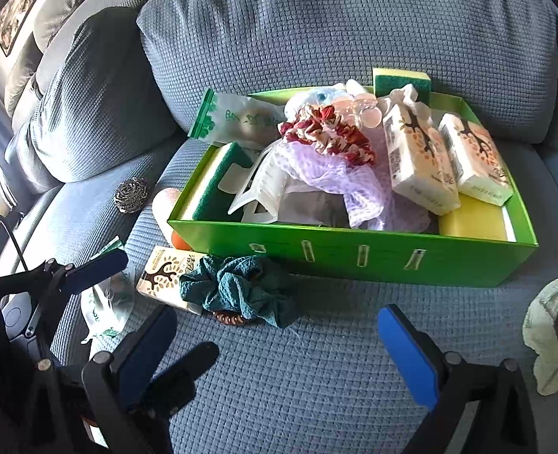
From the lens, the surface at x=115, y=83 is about 0.292 m away.
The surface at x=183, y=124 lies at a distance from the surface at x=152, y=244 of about 0.231 m.
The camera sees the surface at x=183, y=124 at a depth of 0.374 m.
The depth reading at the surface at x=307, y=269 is 0.184 m.
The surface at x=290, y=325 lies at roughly 0.172 m from the camera.
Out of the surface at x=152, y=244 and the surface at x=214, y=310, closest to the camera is the surface at x=214, y=310.
